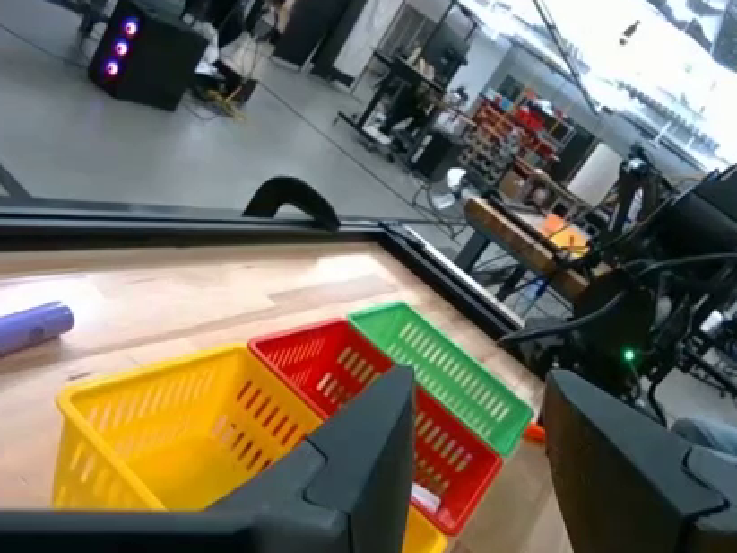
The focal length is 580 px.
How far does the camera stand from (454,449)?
0.384 m

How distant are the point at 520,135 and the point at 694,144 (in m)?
1.245

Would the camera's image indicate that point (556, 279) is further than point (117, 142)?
No

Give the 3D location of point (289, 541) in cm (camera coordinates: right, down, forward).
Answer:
(-0.5, 1.7, 3.8)

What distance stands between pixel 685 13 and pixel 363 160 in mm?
2632

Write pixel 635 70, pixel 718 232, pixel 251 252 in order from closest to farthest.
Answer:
pixel 718 232 → pixel 251 252 → pixel 635 70

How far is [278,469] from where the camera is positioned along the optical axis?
67mm

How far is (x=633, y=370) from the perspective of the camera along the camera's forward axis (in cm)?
50.2

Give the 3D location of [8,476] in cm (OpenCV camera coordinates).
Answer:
(-15.0, 8.4, 25.8)

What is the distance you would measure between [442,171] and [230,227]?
4293 mm

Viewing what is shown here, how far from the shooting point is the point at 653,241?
47.8 centimetres

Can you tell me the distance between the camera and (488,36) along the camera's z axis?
4.362 m

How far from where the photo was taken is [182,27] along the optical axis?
330.1 cm

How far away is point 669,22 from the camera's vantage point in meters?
3.813

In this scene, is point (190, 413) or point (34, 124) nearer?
point (190, 413)

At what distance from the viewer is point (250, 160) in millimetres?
3757

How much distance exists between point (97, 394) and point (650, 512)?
0.229 meters

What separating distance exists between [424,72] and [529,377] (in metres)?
4.250

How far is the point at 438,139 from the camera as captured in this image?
15.295 ft

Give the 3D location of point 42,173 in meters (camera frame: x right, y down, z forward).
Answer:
(-1.181, -0.374, 2.281)

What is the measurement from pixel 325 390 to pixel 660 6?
4.413 m

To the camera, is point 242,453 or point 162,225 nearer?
point 242,453

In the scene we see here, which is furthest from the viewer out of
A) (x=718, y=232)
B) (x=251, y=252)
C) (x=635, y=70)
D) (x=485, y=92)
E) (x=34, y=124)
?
(x=485, y=92)
